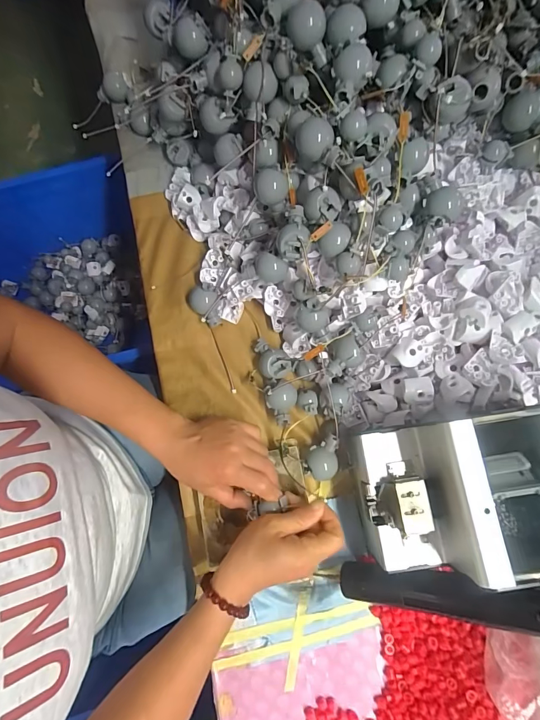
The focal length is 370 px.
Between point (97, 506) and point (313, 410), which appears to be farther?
point (313, 410)

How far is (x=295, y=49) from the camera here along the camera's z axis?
14.91 inches

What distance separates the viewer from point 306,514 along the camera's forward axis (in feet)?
1.127

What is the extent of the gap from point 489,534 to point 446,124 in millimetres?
404

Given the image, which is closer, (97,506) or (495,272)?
(97,506)

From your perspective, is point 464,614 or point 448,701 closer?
point 464,614

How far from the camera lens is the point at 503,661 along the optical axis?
35.0cm

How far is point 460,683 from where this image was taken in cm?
35.9

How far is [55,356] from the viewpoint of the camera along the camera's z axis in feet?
1.166

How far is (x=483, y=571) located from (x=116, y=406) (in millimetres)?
343

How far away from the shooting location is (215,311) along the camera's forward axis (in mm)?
461

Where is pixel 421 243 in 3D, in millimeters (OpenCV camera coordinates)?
(162, -125, 398)

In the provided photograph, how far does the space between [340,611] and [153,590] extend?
223mm

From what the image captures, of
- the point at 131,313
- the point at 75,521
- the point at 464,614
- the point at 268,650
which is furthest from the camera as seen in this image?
the point at 131,313

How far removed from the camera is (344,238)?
388 mm

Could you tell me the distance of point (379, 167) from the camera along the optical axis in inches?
14.87

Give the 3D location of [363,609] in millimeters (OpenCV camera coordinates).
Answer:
(100, 266, 397)

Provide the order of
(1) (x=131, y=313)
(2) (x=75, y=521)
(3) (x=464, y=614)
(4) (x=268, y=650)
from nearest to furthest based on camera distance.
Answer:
(2) (x=75, y=521) → (3) (x=464, y=614) → (4) (x=268, y=650) → (1) (x=131, y=313)

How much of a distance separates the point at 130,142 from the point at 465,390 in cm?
57.1

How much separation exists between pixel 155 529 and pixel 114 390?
220mm

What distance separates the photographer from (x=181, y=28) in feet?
1.381

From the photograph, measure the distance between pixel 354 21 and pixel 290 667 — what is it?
2.154 ft

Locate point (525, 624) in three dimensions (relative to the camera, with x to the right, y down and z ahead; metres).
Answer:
(0.195, 0.202, 0.284)
